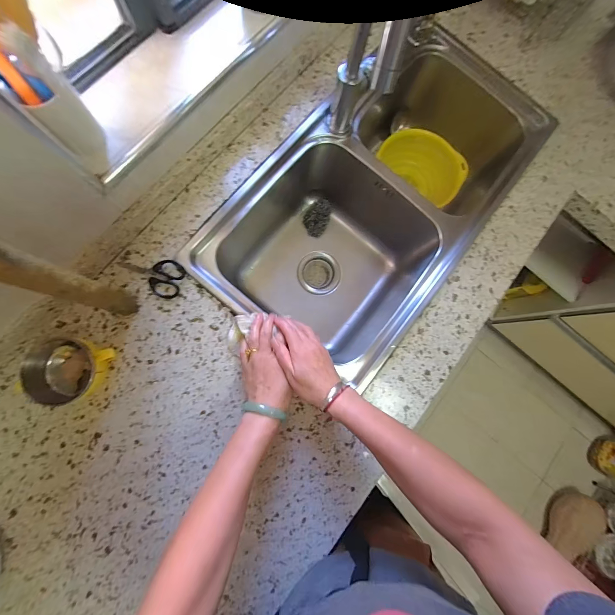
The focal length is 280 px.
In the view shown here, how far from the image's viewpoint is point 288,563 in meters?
0.446

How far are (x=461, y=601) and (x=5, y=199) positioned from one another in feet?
2.392

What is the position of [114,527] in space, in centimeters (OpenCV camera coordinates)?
(-29.3, 33.4, 42.9)

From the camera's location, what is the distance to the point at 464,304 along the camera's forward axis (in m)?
0.535

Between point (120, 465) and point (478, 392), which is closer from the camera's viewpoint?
point (120, 465)

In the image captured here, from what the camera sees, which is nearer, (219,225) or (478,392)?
(219,225)

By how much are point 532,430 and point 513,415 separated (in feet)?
0.356

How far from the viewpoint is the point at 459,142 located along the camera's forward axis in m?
0.732

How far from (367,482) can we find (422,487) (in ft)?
0.595

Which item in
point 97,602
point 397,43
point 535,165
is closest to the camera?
point 397,43

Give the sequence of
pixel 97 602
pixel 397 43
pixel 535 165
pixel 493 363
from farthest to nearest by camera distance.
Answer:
pixel 493 363
pixel 535 165
pixel 97 602
pixel 397 43

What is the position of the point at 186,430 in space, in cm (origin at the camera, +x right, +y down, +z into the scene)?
(-19.6, 20.0, 45.8)

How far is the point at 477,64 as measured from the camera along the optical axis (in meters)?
0.600

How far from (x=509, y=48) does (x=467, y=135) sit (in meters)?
0.170

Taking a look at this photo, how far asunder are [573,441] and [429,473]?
1.550 metres

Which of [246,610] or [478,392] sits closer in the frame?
[246,610]

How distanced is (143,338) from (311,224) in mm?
460

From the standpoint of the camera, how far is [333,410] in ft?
1.250

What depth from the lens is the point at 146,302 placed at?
0.477 m

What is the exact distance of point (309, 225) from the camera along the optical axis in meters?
0.723

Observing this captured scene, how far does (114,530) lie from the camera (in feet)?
1.406

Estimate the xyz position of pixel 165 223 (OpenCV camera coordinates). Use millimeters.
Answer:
(-250, -149, 498)

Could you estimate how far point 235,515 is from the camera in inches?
12.73
